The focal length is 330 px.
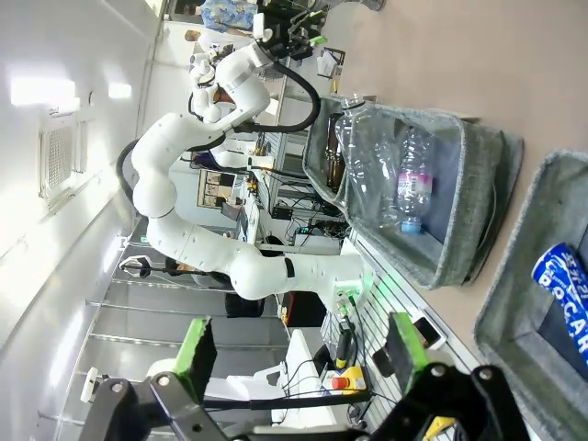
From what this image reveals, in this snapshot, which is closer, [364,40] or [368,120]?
[368,120]

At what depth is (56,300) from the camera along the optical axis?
2542 mm

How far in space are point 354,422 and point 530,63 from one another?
891mm

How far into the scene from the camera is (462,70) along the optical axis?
17.39 inches

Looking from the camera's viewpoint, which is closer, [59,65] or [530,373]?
[530,373]

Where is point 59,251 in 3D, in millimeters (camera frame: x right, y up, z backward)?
(-2191, -229, -2530)

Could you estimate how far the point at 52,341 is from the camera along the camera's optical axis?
7.897ft

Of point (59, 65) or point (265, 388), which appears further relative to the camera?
point (59, 65)

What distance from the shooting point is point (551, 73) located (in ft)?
0.922

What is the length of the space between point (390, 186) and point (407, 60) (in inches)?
10.71

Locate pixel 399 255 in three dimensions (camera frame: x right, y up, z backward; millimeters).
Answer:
(156, -44, -478)

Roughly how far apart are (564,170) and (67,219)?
11.399 ft

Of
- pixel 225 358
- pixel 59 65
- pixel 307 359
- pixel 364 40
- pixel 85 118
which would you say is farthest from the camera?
pixel 225 358

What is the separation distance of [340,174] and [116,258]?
174.63 inches

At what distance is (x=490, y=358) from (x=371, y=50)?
29.35 inches

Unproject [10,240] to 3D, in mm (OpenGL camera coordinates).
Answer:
(-2011, -96, -1721)

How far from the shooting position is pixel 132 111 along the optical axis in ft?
14.058

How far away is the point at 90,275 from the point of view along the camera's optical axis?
11.228 ft

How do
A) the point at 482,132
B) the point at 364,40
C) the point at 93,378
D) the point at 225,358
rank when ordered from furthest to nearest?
the point at 225,358 → the point at 364,40 → the point at 93,378 → the point at 482,132

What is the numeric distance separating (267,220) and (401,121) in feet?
6.976

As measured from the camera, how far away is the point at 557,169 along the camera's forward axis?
238 mm

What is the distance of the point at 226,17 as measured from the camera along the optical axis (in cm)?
347.6

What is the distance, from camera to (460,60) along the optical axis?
0.444m
